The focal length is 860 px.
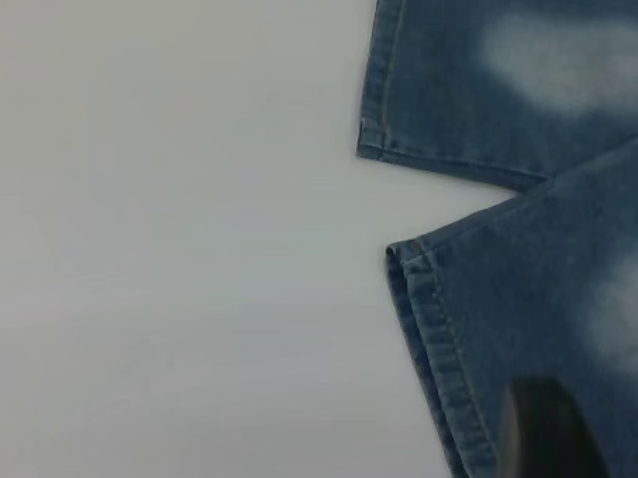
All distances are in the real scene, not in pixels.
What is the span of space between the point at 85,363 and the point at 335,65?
0.893 feet

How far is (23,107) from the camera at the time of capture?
1.970ft

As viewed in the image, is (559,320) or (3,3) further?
(3,3)

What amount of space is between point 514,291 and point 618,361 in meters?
0.068

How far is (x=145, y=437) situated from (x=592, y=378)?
0.236 metres

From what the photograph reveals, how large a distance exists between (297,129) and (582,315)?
222mm

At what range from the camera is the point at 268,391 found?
1.523 ft

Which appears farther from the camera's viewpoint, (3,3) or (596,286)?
(3,3)

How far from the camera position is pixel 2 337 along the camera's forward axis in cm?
49.2

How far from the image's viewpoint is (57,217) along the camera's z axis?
0.541m

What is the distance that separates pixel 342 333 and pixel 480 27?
27.3 centimetres

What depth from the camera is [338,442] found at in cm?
44.4

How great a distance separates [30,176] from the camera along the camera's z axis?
22.14 inches

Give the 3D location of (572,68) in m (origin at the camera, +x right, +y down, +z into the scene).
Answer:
(0.176, -0.119, 0.599)

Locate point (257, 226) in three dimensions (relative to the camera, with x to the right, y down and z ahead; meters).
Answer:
(-0.038, -0.008, 0.531)

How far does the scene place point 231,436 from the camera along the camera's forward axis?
0.450 meters

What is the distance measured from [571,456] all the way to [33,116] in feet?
1.820

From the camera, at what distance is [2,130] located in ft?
1.930

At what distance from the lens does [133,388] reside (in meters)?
0.469

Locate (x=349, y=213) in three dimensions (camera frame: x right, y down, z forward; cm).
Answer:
(1.9, -1.6, 53.4)
